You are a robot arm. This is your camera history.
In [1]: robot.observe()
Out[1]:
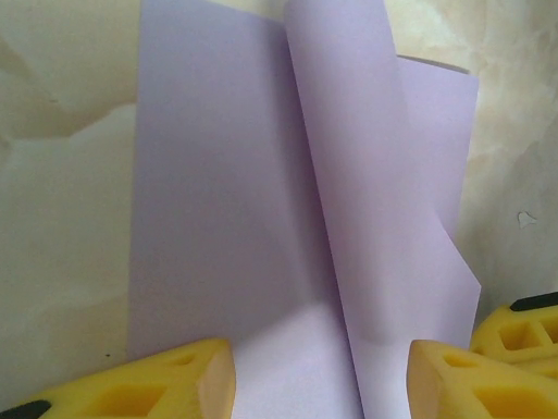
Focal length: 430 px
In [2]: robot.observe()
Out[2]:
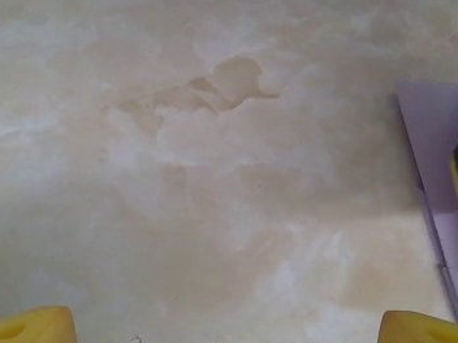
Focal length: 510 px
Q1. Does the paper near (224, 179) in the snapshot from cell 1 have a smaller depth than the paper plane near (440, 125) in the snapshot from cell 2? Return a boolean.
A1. True

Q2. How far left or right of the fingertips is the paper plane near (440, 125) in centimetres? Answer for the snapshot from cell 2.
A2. right: 11.8

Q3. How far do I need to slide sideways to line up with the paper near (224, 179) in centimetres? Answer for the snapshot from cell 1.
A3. left: 1.9

